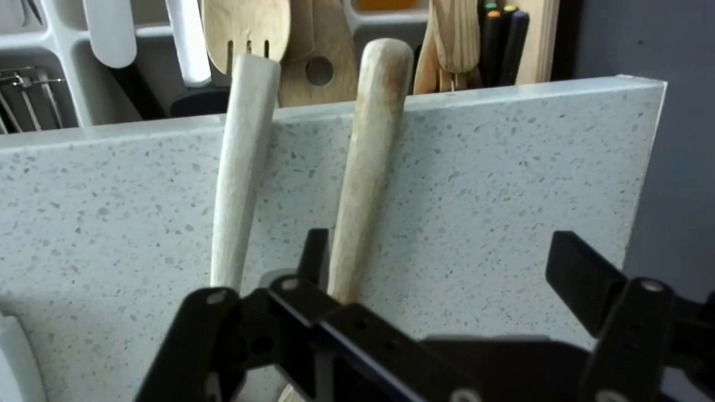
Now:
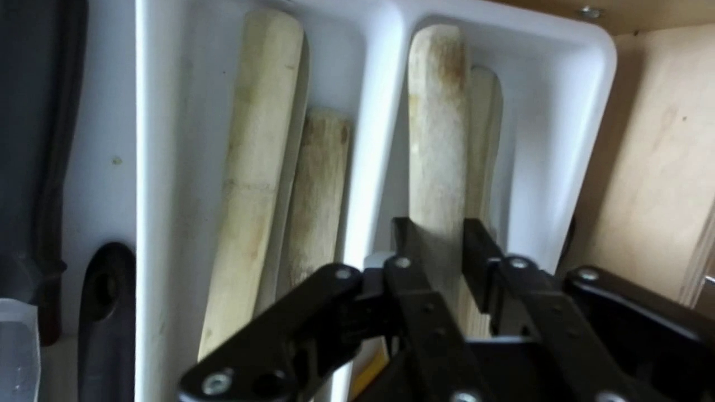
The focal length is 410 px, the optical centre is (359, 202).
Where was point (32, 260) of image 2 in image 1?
out of view
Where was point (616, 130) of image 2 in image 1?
out of view
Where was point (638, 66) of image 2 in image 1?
out of view
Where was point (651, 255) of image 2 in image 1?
out of view
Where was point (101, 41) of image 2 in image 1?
out of view
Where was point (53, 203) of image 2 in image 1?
out of view
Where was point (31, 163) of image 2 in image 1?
out of view
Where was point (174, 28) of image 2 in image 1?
out of view
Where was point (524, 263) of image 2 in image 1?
on the gripper
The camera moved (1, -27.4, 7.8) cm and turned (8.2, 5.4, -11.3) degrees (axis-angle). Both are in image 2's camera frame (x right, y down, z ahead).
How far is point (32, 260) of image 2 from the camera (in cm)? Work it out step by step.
In image 1: out of view, so can't triangulate
Depth by eye: about 16.4 cm
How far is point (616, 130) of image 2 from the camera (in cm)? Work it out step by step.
In image 1: out of view, so can't triangulate
Depth by eye: about 20.1 cm
